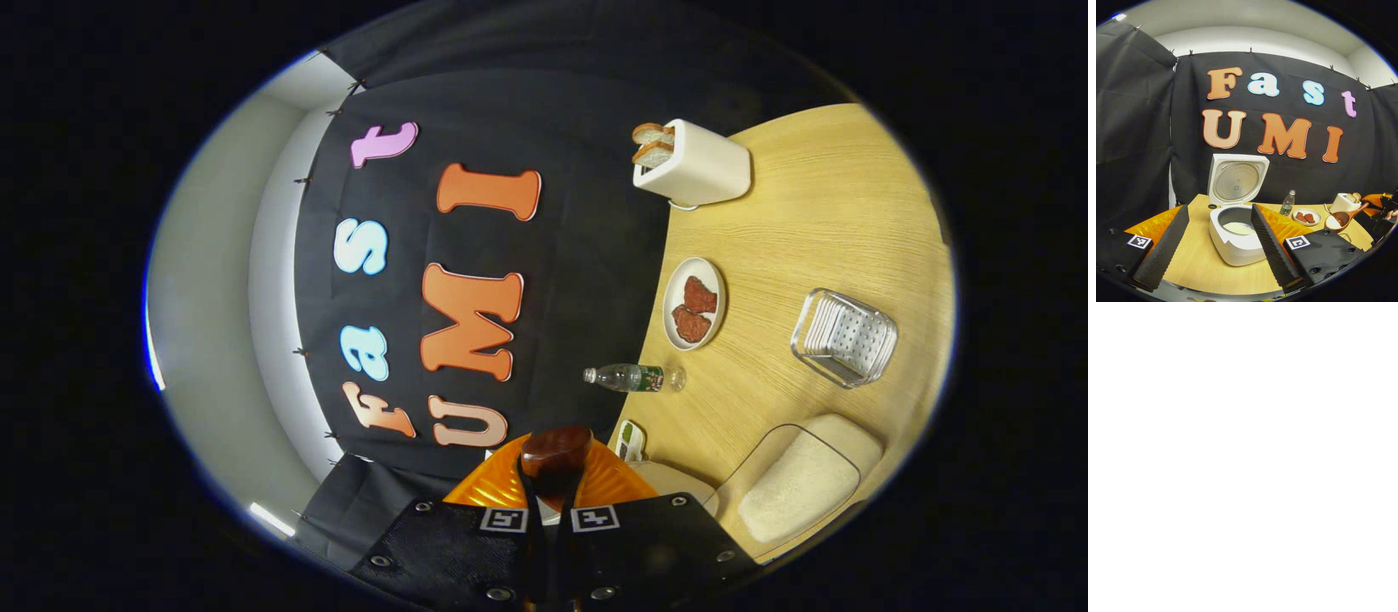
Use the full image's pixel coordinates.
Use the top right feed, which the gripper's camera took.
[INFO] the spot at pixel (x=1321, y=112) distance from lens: 87 centimeters
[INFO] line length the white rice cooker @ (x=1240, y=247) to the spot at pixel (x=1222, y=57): 130 centimeters
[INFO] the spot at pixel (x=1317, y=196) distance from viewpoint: 94 centimeters
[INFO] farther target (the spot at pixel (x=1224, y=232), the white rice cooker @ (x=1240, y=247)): the spot at pixel (x=1224, y=232)
